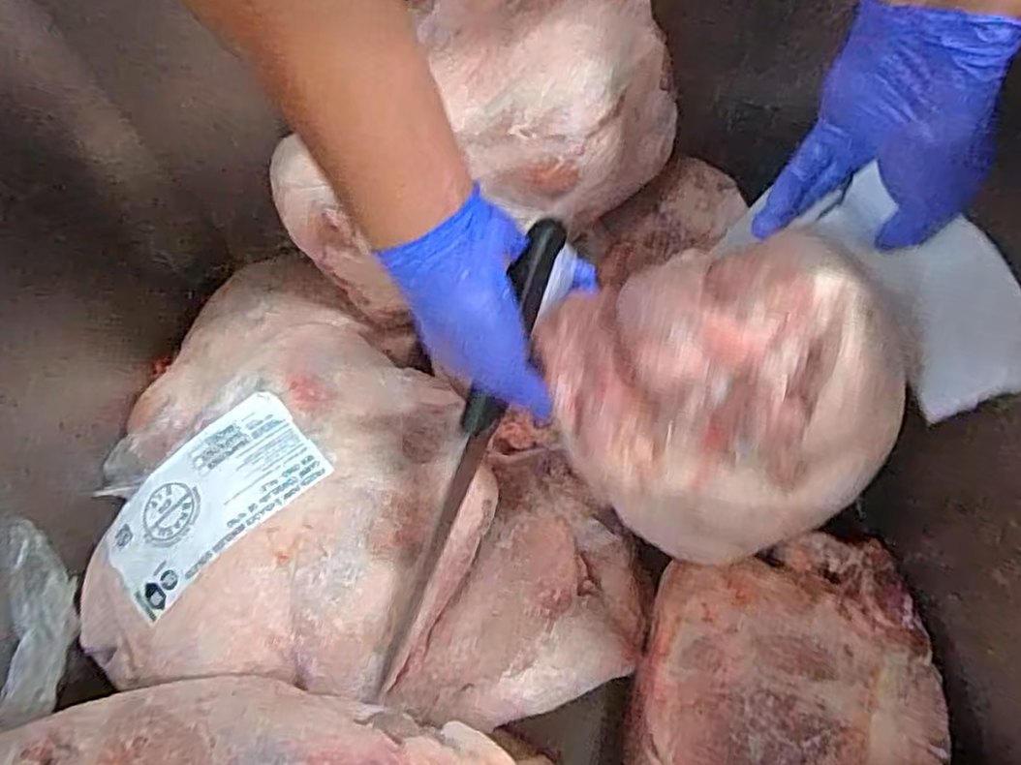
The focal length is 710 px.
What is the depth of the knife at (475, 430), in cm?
45.7
